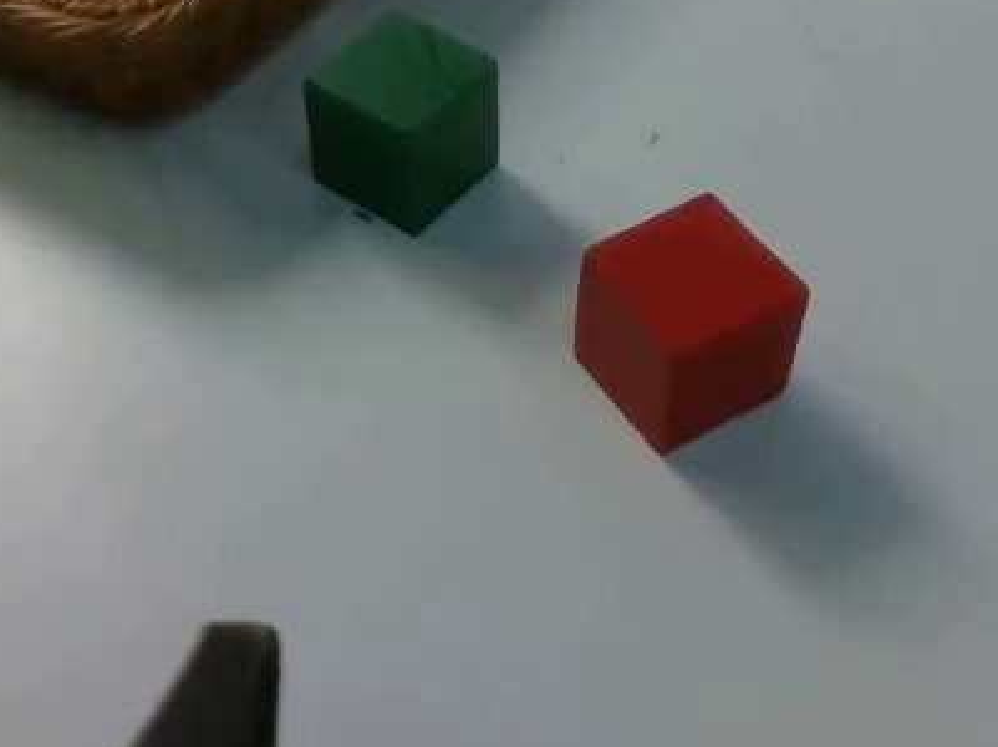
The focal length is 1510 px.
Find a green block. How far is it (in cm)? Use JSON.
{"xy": [404, 133], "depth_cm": 50.5}
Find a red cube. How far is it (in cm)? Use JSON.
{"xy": [693, 310], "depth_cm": 44.4}
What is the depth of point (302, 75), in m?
0.603
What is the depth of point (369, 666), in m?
0.431
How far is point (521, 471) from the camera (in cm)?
47.2
